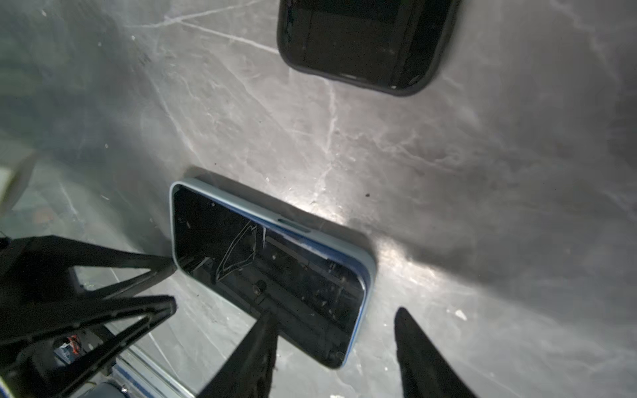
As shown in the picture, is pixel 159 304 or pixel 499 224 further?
pixel 159 304

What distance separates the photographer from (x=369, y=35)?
0.09m

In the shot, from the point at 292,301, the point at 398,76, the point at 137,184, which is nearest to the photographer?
the point at 398,76

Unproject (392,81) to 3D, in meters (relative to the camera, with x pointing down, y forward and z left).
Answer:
(-0.043, 0.092, -0.025)

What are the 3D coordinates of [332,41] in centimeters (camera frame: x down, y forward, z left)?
(-6.2, 9.7, 0.0)

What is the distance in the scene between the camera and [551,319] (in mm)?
100

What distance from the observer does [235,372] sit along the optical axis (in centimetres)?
6.1

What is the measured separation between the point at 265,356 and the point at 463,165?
105 mm

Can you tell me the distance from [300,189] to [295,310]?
0.08 m

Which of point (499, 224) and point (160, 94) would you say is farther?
point (160, 94)

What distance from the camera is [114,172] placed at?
198 millimetres

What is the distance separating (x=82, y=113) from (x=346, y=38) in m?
0.24

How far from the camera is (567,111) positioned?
0.08m

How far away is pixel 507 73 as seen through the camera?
0.09m

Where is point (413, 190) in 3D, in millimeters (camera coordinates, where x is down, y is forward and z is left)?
(-1, 108, -39)

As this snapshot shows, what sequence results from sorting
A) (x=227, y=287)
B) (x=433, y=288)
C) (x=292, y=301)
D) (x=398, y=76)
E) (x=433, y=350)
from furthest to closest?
(x=227, y=287) > (x=292, y=301) > (x=433, y=288) > (x=398, y=76) > (x=433, y=350)

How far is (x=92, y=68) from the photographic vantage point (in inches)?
6.84

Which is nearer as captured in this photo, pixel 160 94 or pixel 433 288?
pixel 433 288

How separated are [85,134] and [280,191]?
20.6 centimetres

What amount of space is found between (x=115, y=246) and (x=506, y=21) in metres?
0.34

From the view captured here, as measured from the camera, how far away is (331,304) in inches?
5.29

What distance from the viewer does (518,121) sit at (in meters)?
0.09

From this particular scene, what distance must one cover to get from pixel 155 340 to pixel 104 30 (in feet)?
0.92
